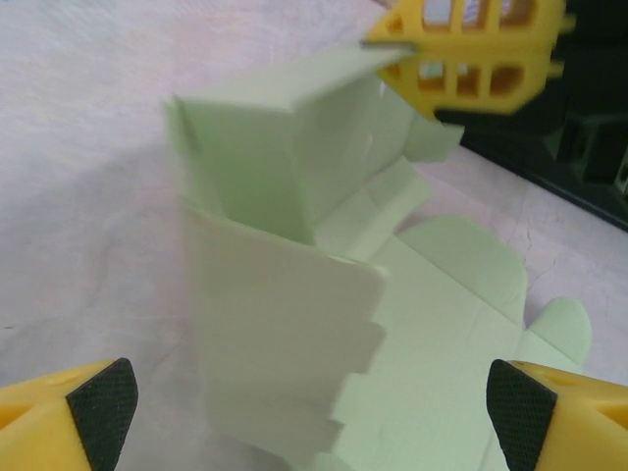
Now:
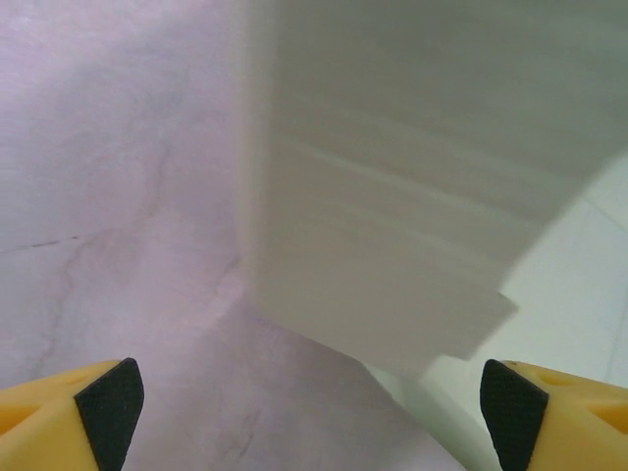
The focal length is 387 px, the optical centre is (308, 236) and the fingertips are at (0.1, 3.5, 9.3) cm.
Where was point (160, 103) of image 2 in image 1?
[108, 197]
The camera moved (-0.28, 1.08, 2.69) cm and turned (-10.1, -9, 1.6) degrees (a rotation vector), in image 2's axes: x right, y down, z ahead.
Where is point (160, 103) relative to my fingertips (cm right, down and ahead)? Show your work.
Same point in image 1: (108, 197)
Lens distortion: small
With the camera's turn undone = (108, 197) rotated by (10.1, 9, -1.6) degrees = (173, 136)
Parallax in y = 136 - 103 = 33 px
Pixels from centre = 136 - 236 = -100 px
Depth = (focal length × move down - pixels from centre × move ahead) / parallax = (387 × 1.08 - (-100) × 2.69) / 33 = (417.96 - (-269)) / 33 = 686.96 / 33 = 20.8 cm
Right of the camera = (x - centre x) × depth / focal length = (160 - 308) × 20.8 / 387 = -8.0 cm
Down from the camera = (y - centre y) × depth / focal length = (103 - 236) × 20.8 / 387 = -7.1 cm
Offset = (right, down, depth) - fingertips = (-8.0, -7.1, 20.8) - (0.1, 3.5, 9.3) = (-8.1, -10.6, 11.5) cm
Between the fingers? no
